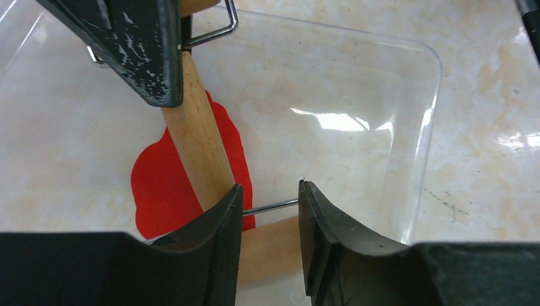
Hey, is the hand aimed at the roller at (x=201, y=144) to within about 2 cm?
no
How far does the TCP still need to travel forward to reach the level of the roller at (x=201, y=144) in centimetres?
0.8 cm or so.
